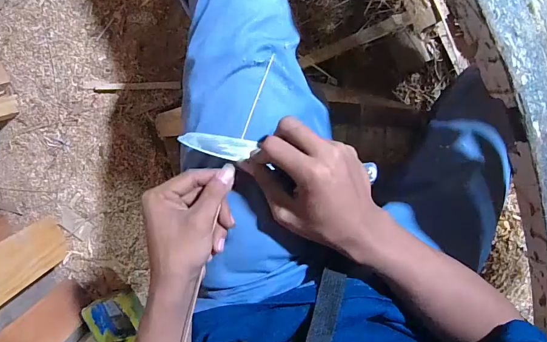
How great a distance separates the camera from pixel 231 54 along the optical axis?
35.9 centimetres

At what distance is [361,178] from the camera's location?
0.341 m

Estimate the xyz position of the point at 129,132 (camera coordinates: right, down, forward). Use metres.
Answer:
(-0.326, -0.084, 0.801)

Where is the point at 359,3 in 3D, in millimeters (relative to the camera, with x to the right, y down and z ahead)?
(177, -327, 676)

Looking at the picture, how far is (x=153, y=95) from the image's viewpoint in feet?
2.635

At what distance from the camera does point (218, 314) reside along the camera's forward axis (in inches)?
14.62

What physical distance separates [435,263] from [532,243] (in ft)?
0.461

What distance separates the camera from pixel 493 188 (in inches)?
18.26

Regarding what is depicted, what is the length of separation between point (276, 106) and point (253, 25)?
3.42 inches

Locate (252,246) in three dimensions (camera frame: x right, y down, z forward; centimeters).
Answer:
(-2.1, 7.8, 38.1)

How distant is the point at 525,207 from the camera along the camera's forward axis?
34.1 cm

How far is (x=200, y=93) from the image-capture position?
0.369 m

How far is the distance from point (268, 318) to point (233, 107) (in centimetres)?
21.5

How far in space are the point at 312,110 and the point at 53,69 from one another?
0.715m

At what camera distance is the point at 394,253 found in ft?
1.080

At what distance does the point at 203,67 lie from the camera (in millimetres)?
365
